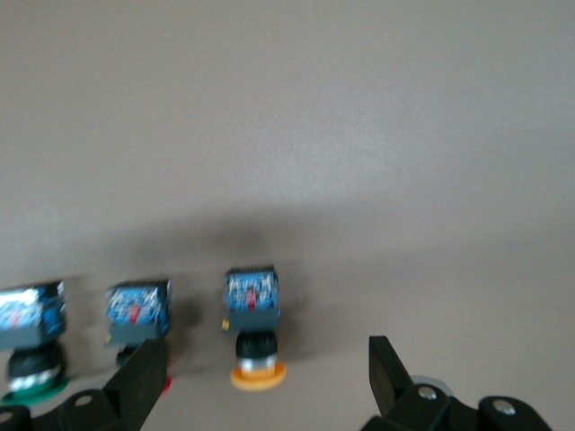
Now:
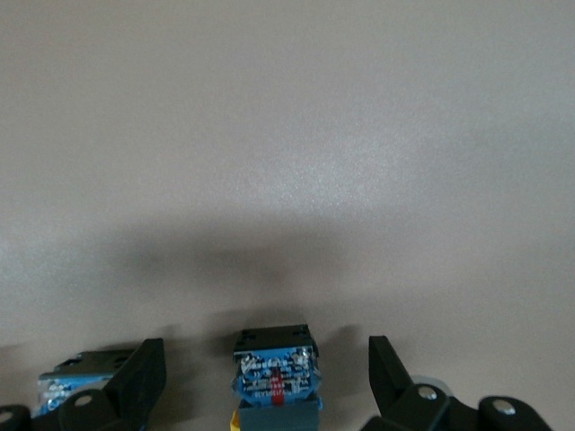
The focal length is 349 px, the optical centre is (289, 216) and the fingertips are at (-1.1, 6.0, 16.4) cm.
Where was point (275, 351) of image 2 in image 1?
[250, 275]
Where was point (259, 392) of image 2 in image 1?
[240, 301]
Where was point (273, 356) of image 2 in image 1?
[249, 279]
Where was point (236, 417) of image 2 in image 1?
[226, 317]
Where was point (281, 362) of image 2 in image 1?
[254, 283]
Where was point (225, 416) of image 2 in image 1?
[219, 321]
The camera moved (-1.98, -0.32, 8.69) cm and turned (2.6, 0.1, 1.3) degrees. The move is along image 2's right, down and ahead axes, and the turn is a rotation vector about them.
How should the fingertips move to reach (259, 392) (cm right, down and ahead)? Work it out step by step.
Match in image 1: (240, 301)
Lens distortion: small
Without the rotation = (240, 301) rotated by (-2.6, -0.1, -1.3) degrees = (241, 319)
Disparity in y = 319 - 392 = -73 px
Pixels from centre = 319 - 216 = 103 px
Depth = (focal length * move down - pixels from centre * move ahead) / disparity = (349 * (-0.32) - 103 * 8.69) / (-73) = (-111.68 - 895.07) / (-73) = -1006.75 / (-73) = 13.8 cm
Right of the camera = (x - centre x) * depth / focal length = (259 - 289) * 13.8 / 349 = -1.2 cm
Down from the camera = (y - centre y) * depth / focal length = (392 - 216) * 13.8 / 349 = 7.0 cm
From the fingertips = (right, down, depth) - fingertips = (-1.2, 7.0, 13.8) - (-1.1, 6.0, 16.4) = (-0.1, 1.0, -2.6) cm
Between the fingers? maybe
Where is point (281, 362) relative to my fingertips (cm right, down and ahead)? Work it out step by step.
Match in image 1: (254, 283)
Lens distortion: small
Without the rotation = (254, 283) rotated by (-2.6, -0.1, -1.3) degrees = (255, 300)
Disparity in y = 300 - 362 = -62 px
Pixels from centre = 300 - 216 = 84 px
Depth = (focal length * move down - pixels from centre * move ahead) / disparity = (349 * (-0.32) - 84 * 8.69) / (-62) = (-111.68 - 729.96) / (-62) = -841.64 / (-62) = 13.6 cm
Right of the camera = (x - centre x) * depth / focal length = (281 - 289) * 13.6 / 349 = -0.3 cm
Down from the camera = (y - centre y) * depth / focal length = (362 - 216) * 13.6 / 349 = 5.7 cm
From the fingertips = (right, down, depth) - fingertips = (-0.3, 5.7, 13.6) - (-1.1, 6.0, 16.4) = (0.8, -0.3, -2.8) cm
Between the fingers? maybe
